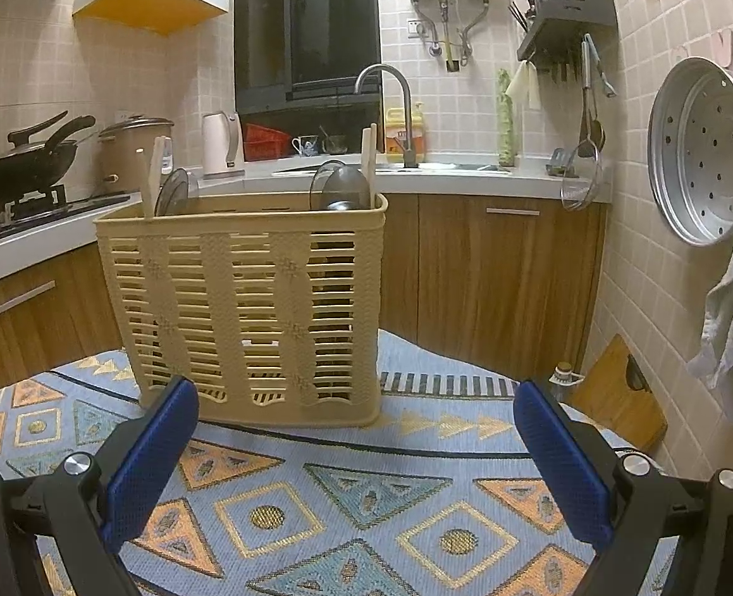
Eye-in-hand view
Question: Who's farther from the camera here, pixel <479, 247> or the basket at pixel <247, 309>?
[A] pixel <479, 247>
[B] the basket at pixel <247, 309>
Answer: [A]

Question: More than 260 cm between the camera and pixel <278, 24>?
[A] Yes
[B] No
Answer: [B]

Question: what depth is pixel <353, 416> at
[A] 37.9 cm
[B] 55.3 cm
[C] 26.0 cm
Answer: [C]

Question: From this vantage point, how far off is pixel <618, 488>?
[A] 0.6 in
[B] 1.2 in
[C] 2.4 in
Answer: [C]

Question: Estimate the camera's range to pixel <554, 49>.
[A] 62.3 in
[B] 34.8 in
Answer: [B]

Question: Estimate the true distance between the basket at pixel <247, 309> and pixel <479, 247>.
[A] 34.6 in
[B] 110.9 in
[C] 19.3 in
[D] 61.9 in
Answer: [A]

